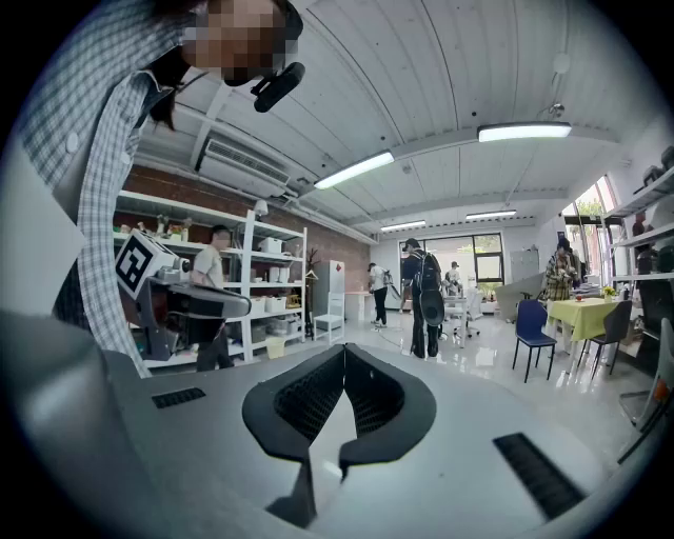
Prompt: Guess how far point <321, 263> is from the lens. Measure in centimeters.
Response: The depth is 341.5 cm.

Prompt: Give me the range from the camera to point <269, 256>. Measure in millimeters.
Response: 2160 mm from the camera.

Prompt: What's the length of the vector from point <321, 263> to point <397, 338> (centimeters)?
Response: Approximately 215.3 cm.

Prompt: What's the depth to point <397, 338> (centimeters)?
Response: 277.9 cm from the camera.

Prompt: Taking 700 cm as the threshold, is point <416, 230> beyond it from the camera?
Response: No

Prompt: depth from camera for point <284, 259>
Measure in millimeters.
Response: Roughly 2605 mm from the viewpoint.

